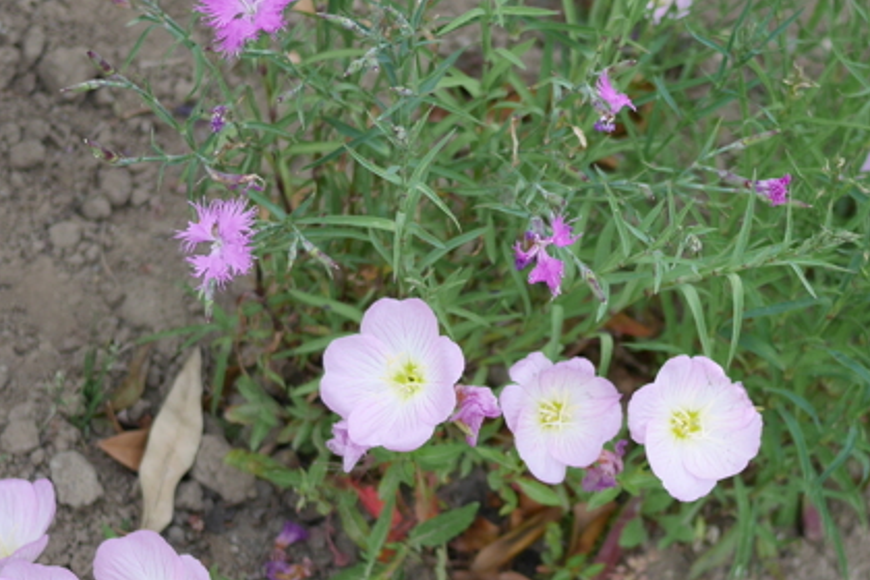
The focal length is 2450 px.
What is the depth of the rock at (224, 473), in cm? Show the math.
Opposite edges: (204, 433), (254, 496)
Real size ≈ 3.3 cm
Apparent size = √((254 − 204)² + (496 − 433)²) = 80 px
Distance from the camera = focal length × real size / apparent size = 2450 × 3.3 / 80 = 101.1 cm
